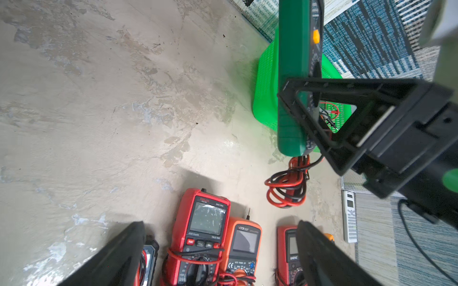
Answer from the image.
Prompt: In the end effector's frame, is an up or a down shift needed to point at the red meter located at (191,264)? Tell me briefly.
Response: It's down in the gripper's frame.

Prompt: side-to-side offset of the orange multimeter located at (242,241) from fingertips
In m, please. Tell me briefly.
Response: Close to 0.037m to the right.

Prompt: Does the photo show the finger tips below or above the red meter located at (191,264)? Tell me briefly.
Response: In the photo, the finger tips are above the red meter located at (191,264).

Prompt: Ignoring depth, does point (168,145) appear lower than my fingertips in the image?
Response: No.

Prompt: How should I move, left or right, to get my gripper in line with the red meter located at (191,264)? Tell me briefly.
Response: Going by the photo, left.

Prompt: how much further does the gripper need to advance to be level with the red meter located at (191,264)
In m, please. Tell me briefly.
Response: Estimated 0.063m.

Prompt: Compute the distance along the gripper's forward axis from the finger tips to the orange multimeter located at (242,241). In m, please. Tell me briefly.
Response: 0.114m ahead.

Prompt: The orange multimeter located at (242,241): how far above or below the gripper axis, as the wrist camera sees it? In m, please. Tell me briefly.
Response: Approximately 0.194m down.

